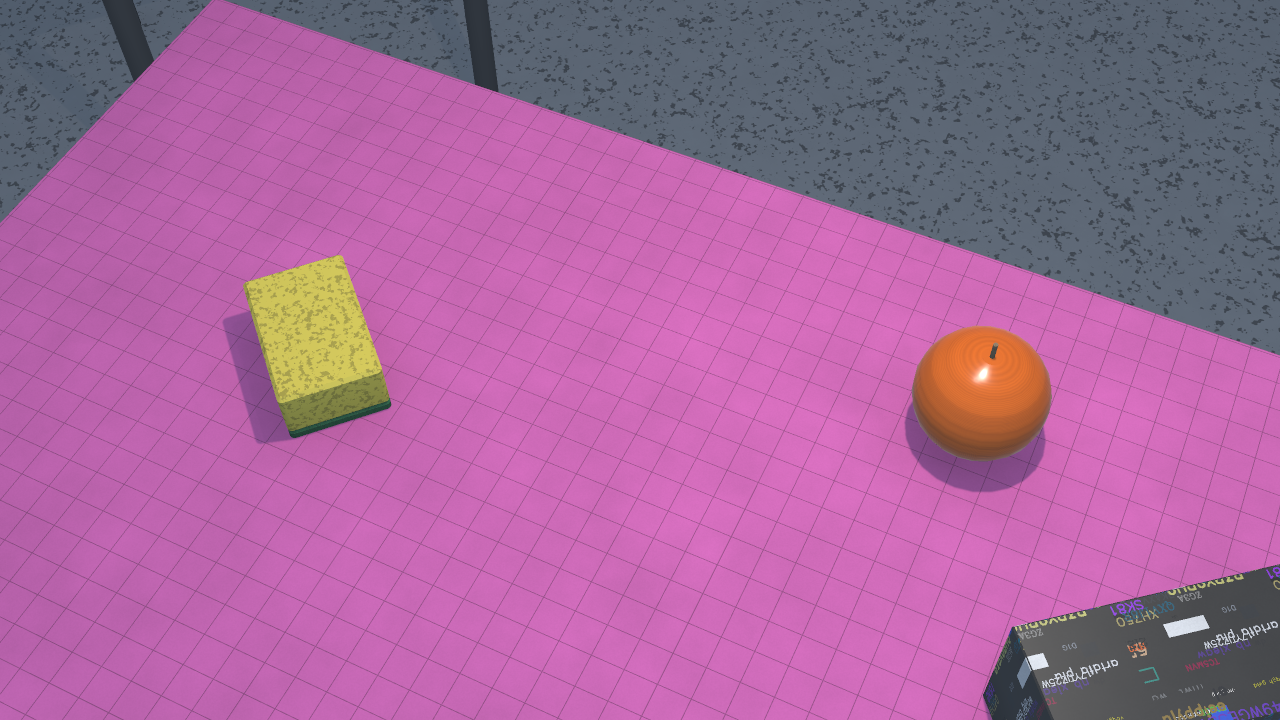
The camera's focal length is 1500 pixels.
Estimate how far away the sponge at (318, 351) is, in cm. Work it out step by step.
True size: about 9.2 cm
Opposite edges: (292, 268), (341, 423)
Size in the image = sqrt((341 - 292)^2 + (423 - 268)^2) = 163 px
Depth = focal length * true size / size in the image = 1500 * 9.2 / 163 = 84.7 cm
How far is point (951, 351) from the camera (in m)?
0.754
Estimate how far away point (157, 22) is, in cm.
203.2
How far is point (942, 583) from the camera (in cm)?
74.5
